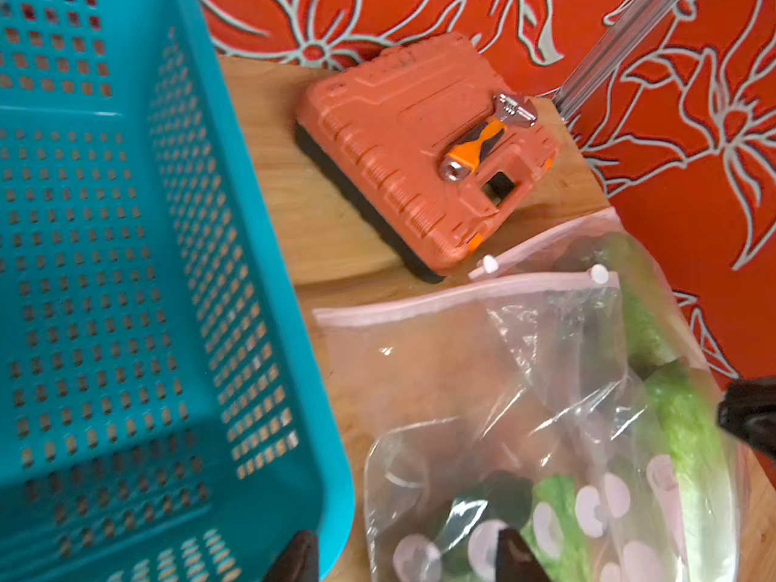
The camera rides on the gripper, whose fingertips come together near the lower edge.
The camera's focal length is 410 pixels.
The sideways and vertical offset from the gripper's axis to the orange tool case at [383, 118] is 1.8 centimetres left and 7.5 centimetres up.
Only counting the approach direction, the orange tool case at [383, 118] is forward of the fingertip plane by 33.1 centimetres.
